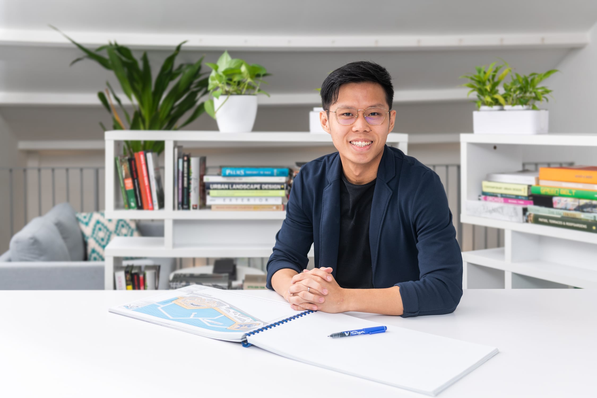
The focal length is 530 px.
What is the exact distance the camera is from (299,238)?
1.49m

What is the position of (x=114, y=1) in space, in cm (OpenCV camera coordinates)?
(-113, -122, 325)

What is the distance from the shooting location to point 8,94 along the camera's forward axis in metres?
3.99

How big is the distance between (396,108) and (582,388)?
3.82 metres

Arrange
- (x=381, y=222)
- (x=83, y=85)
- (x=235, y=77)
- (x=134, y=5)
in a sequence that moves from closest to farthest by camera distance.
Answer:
(x=381, y=222) < (x=235, y=77) < (x=134, y=5) < (x=83, y=85)

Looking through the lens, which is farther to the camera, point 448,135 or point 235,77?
point 448,135

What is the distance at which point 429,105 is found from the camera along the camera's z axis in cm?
439

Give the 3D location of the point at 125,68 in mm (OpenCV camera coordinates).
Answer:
(-1201, -904, 3672)

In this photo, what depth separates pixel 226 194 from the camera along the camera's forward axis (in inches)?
93.3

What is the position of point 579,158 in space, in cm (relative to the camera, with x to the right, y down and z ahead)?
(204, -30, 383)

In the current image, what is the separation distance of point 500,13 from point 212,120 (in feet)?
7.47

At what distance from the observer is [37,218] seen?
3.09m

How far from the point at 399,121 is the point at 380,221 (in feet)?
10.6

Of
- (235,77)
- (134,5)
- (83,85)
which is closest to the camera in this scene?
(235,77)

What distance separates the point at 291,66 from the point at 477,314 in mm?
3000

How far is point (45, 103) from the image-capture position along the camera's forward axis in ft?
13.3

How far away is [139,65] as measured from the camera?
149 inches

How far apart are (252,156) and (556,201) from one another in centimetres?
304

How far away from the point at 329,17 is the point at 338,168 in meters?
2.25

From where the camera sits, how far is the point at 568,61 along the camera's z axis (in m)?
3.88

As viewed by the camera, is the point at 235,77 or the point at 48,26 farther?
the point at 48,26

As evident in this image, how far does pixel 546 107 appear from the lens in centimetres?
408

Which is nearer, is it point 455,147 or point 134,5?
point 134,5
